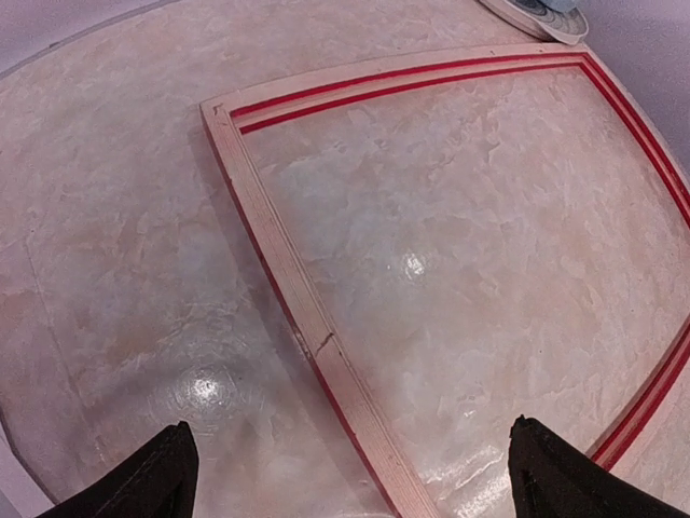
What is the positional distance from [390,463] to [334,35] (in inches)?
12.04

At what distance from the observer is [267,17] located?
274 mm

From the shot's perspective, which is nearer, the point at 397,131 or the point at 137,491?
the point at 137,491

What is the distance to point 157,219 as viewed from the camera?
0.198 m

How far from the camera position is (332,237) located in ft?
0.701

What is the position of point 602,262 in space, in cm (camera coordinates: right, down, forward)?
(19.8, 0.2, 24.9)

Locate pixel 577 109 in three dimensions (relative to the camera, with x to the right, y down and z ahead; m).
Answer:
(0.232, -0.151, 0.313)

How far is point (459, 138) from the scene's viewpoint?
26.0 cm

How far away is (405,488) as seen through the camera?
0.514 ft

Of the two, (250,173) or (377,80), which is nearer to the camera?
(250,173)

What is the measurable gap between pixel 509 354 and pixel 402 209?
0.109 meters

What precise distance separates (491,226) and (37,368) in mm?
289

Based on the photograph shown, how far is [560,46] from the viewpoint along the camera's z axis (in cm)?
32.0

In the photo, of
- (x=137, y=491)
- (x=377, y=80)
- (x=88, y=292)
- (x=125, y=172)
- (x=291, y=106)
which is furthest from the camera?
(x=377, y=80)

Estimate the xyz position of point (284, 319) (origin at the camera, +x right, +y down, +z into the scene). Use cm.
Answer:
(-3.2, 3.1, 19.3)

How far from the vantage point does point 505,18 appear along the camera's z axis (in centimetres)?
34.1

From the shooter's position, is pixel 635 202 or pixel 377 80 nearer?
pixel 377 80

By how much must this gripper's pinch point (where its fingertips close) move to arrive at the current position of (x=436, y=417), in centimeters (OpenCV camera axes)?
(4.7, 3.3, 9.4)

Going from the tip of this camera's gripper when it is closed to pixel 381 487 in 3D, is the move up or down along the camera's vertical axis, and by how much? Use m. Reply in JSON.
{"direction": "down", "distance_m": 0.058}

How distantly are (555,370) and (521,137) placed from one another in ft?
0.596

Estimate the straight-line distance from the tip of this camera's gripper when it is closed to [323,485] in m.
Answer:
0.095

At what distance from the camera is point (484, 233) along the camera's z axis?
0.770ft

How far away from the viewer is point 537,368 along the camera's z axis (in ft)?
0.686

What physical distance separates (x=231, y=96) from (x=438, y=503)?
265 mm

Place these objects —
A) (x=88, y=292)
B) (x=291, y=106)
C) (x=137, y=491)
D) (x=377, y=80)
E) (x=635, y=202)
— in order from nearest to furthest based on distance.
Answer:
(x=137, y=491) → (x=88, y=292) → (x=291, y=106) → (x=377, y=80) → (x=635, y=202)

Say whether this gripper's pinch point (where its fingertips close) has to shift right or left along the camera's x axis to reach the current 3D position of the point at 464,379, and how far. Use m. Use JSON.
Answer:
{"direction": "right", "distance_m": 0.065}

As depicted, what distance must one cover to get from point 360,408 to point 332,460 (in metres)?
0.035
